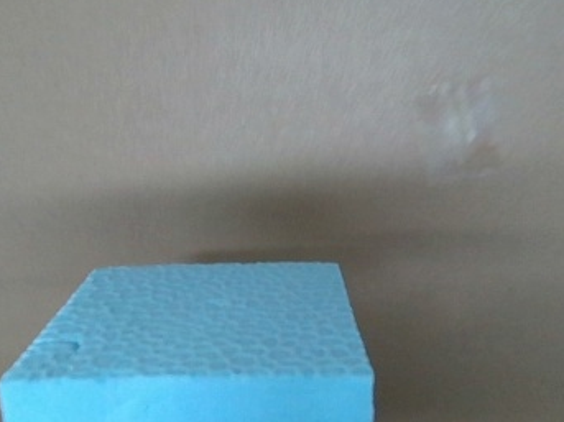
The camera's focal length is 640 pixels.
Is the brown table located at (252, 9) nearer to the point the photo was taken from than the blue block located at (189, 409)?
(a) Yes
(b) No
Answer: (b)
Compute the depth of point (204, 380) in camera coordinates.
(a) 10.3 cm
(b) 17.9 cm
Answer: (a)
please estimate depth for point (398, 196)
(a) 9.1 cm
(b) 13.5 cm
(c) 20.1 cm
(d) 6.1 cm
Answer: (c)
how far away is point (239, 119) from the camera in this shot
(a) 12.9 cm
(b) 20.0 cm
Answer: (b)
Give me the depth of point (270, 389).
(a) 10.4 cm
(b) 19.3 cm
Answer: (a)
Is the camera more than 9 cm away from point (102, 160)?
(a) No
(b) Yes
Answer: (b)
